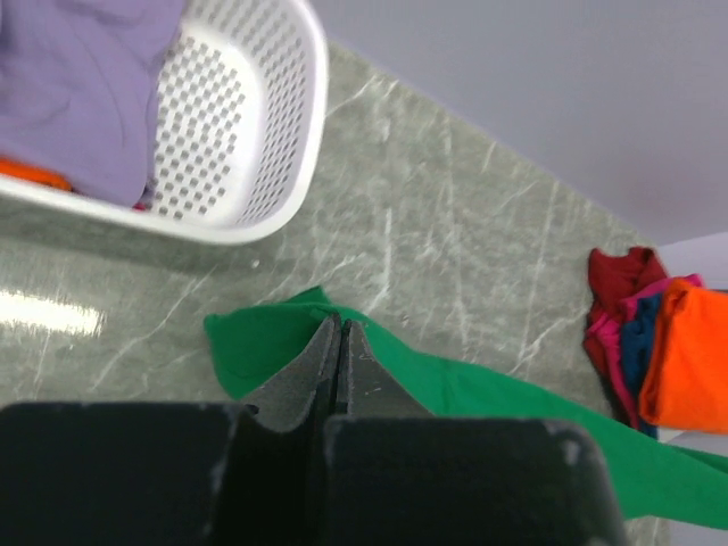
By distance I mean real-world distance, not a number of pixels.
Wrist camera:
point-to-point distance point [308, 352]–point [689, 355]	67.6 centimeters
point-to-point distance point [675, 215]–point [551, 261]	30.3 centimeters
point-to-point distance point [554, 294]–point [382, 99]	37.2 centimeters
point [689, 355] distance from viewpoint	59.9 centimeters
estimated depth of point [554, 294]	65.2 centimeters
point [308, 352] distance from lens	11.1 centimeters
